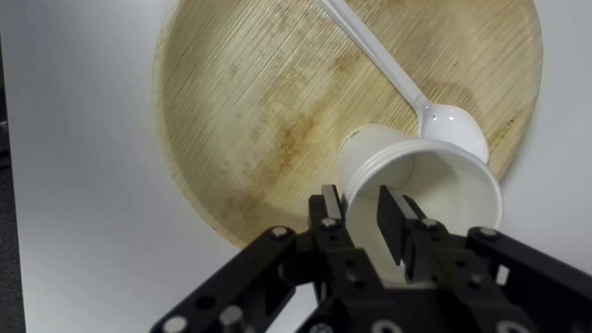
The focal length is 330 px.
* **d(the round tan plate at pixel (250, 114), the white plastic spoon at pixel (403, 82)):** 0.110 m
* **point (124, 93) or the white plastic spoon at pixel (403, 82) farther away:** point (124, 93)
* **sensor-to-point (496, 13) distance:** 0.208 m
